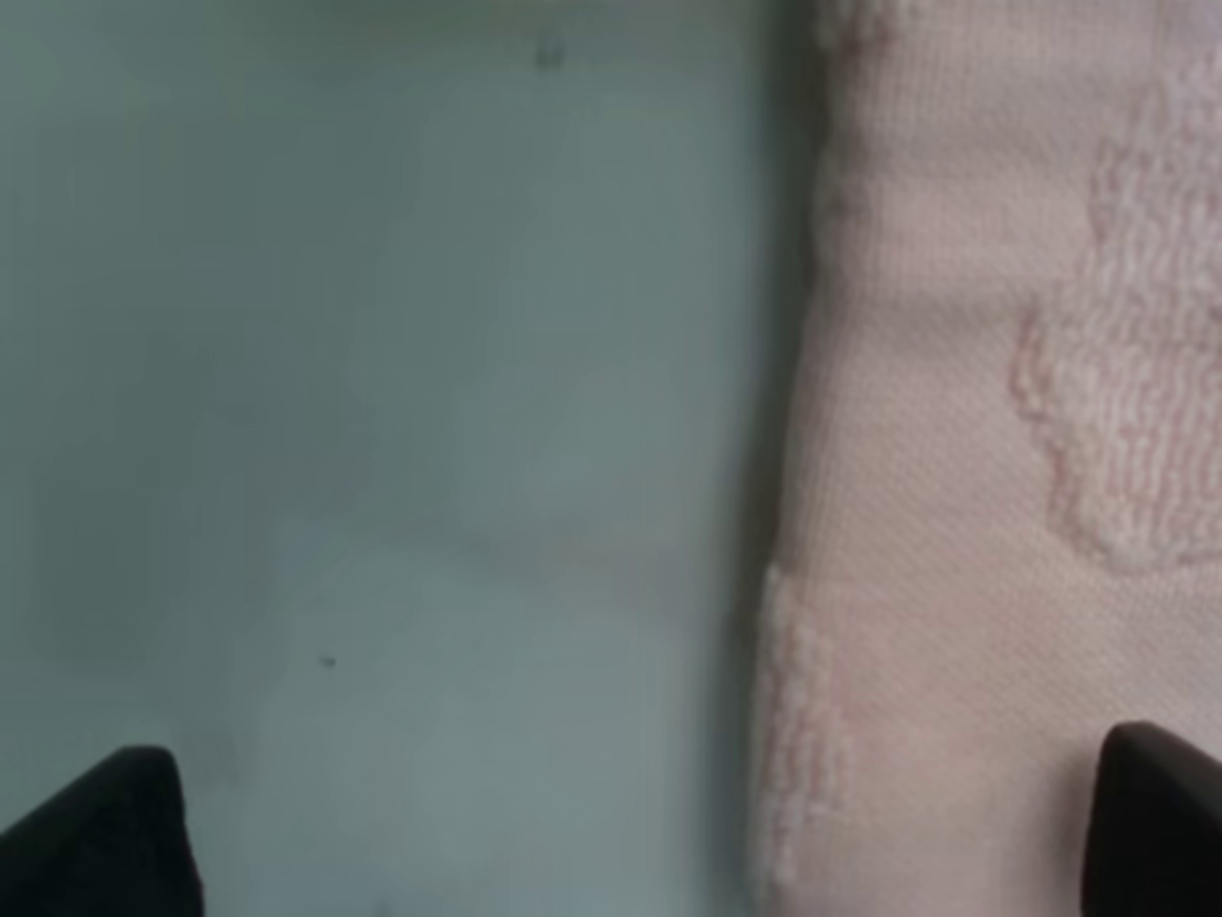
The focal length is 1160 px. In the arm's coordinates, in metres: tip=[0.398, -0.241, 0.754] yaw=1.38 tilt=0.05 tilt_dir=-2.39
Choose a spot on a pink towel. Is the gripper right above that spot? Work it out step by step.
Pink towel: at (995, 587)
Going straight down, the gripper lands at: (638, 683)
Offset right in the picture ≈ 0.036 m
Offset up in the picture ≈ 0.017 m
Picture right, in the arm's axes = (cos(yaw), sin(yaw)) = (cos(1.38), sin(1.38)) = (0.190, 0.982)
Picture up, in the arm's axes = (-sin(yaw), cos(yaw)) = (-0.982, 0.190)
Move = offset right × picture right + offset up × picture up = 0.036 × (0.190, 0.982) + 0.017 × (-0.982, 0.190) = (-0.010, 0.039) m
Target = tip + move = (0.398, -0.241) + (-0.010, 0.039) = (0.388, -0.202) m
Distance to move = √((-0.010)² + 0.039²) = 0.040 m
Lined up (within 0.02 m)? 0.040 ≥ 0.02, so no
